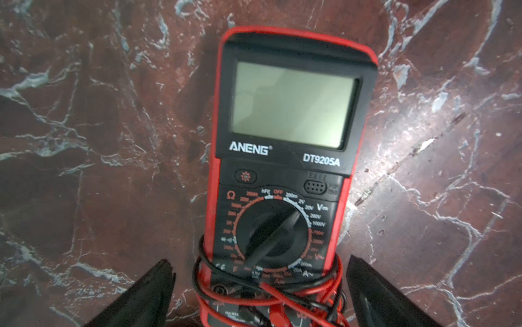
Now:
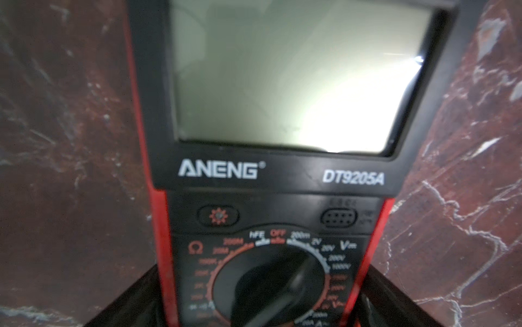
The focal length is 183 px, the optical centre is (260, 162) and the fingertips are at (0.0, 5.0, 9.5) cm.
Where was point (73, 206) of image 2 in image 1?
[149, 191]
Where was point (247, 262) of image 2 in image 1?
[259, 210]
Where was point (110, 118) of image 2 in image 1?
[176, 136]
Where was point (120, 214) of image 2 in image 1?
[175, 197]
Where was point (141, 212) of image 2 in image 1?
[187, 196]
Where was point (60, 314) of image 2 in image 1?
[127, 277]
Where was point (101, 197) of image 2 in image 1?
[165, 185]
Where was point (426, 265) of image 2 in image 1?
[407, 248]
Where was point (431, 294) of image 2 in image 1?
[421, 281]
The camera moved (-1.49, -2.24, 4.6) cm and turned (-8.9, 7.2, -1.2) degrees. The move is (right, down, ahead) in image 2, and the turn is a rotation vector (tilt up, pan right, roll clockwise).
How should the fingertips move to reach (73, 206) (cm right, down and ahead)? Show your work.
In image 1: (149, 191)
Lens distortion: small
Without the rotation = (149, 191) rotated by (8.9, -7.2, 1.2) degrees = (116, 161)
Disparity in y = 161 − 206 = -45 px
Pixels from centre = 161 − 162 = -1 px
Depth = (focal length × move down − pixels from centre × move ahead) / disparity = (183 × (-2.24) − (-1) × 4.6) / (-45) = (-409.92 − (-4.6)) / (-45) = -405.32 / (-45) = 9.0 cm
Right of the camera ≈ -9.2 cm
Down from the camera ≈ 2.0 cm
From the fingertips = (right, down, depth) − fingertips = (-9.2, 2.0, 9.0) − (0.0, 5.0, 9.5) = (-9.2, -3.0, -0.5) cm
If I closed now, would that point be between the fingertips? no
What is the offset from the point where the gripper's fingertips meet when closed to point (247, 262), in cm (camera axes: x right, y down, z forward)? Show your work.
In image 1: (259, 210)
Lens distortion: small
Without the rotation = (259, 210) rotated by (8.9, -7.2, 1.2) degrees = (235, 181)
Disparity in y = 181 − 262 = -81 px
Pixels from centre = 181 − 162 = 19 px
Depth = (focal length × move down − pixels from centre × move ahead) / disparity = (183 × (-2.24) − 19 × 4.6) / (-81) = (-409.92 − 87.4) / (-81) = -497.32 / (-81) = 6.1 cm
Right of the camera ≈ -0.4 cm
Down from the camera ≈ 3.1 cm
From the fingertips = (right, down, depth) − fingertips = (-0.4, 3.1, 6.1) − (0.0, 5.0, 9.5) = (-0.4, -1.9, -3.4) cm
If I closed now, would that point be between the fingertips? no
